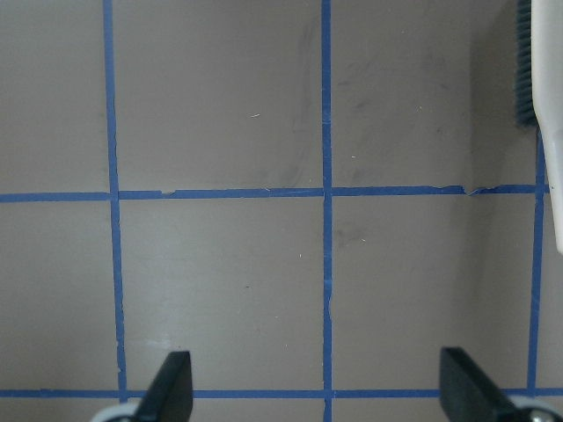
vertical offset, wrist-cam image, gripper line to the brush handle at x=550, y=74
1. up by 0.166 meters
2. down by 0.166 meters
1.
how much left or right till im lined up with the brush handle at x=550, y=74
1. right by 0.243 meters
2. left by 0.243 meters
1.
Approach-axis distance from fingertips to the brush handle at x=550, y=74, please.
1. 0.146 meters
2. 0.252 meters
2.
